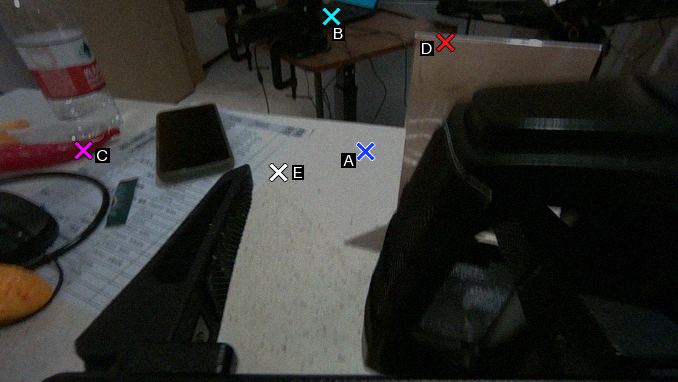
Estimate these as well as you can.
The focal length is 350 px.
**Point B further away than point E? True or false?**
True.

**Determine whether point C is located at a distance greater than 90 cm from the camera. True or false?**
False.

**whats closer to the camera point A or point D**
Point D.

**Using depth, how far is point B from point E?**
112.8 cm.

